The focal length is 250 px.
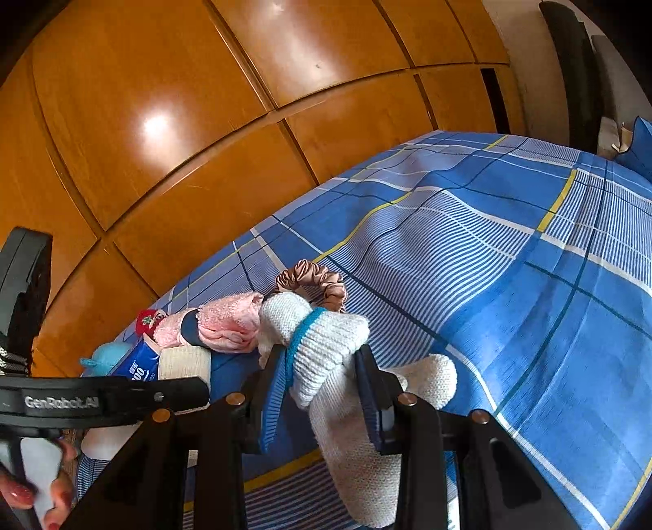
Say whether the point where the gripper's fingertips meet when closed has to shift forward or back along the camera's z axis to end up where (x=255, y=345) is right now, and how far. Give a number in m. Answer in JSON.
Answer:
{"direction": "forward", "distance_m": 0.058}

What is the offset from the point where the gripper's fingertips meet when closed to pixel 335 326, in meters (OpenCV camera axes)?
(0.006, -0.017, -0.013)

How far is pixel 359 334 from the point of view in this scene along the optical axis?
11.3cm

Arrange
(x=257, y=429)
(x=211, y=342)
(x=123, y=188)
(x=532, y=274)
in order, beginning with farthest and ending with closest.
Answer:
1. (x=123, y=188)
2. (x=211, y=342)
3. (x=532, y=274)
4. (x=257, y=429)

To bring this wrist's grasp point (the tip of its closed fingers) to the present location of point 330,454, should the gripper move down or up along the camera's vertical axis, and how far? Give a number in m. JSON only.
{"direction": "down", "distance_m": 0.035}

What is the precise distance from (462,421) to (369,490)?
42 mm

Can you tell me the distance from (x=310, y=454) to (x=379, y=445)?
0.206 feet

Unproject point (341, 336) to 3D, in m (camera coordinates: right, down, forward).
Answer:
(0.009, 0.023, 0.112)

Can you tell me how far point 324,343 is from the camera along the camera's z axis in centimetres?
11.1

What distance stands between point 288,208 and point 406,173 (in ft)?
0.646

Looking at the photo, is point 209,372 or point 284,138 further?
point 284,138

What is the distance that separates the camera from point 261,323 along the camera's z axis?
5.24 inches

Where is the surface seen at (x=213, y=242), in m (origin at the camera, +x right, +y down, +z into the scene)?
(-0.196, -0.076, 0.425)

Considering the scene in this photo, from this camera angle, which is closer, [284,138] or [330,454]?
[330,454]

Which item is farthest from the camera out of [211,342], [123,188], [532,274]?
[123,188]

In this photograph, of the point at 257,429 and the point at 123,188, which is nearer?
the point at 257,429

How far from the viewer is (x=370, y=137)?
461 millimetres

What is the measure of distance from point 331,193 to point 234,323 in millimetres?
265

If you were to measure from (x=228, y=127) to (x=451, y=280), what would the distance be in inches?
16.42

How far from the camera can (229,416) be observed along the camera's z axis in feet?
0.217

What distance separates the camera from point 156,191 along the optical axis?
343 mm

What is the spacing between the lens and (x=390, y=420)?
68 millimetres

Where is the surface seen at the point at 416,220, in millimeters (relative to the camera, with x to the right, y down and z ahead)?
(83, -55, 202)

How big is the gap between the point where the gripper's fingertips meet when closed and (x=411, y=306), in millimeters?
57

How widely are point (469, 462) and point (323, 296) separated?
15.0cm

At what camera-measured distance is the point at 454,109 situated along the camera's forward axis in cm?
50.6

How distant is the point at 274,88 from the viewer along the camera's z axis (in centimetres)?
34.7
